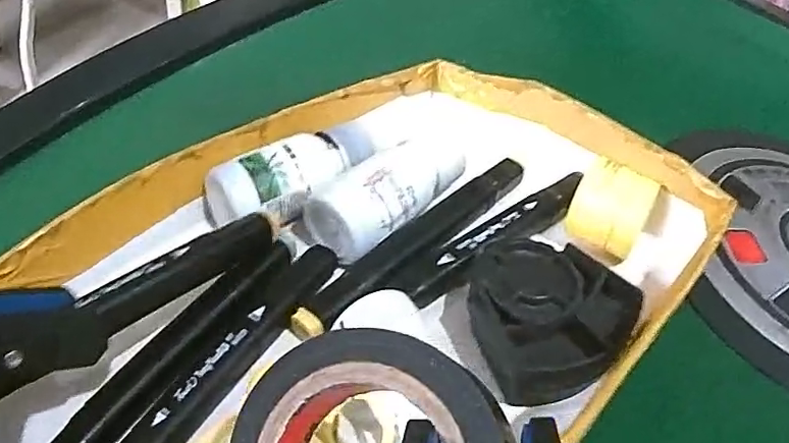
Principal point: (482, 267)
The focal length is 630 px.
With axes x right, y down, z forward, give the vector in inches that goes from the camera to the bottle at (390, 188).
(-1.5, -1.3, 10.1)
